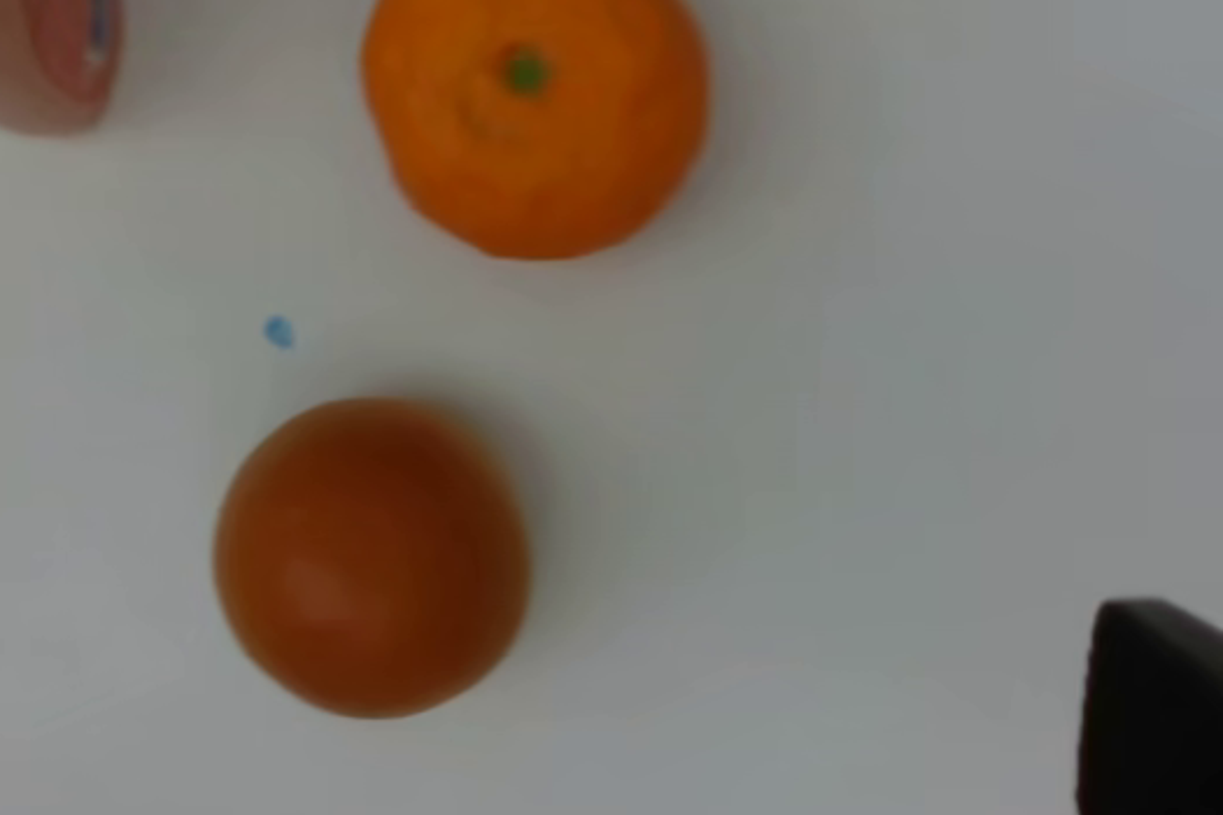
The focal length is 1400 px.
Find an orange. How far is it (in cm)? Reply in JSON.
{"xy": [536, 71], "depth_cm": 27.6}
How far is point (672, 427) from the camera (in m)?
0.32
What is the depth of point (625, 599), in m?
0.32
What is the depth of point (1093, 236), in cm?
31.9
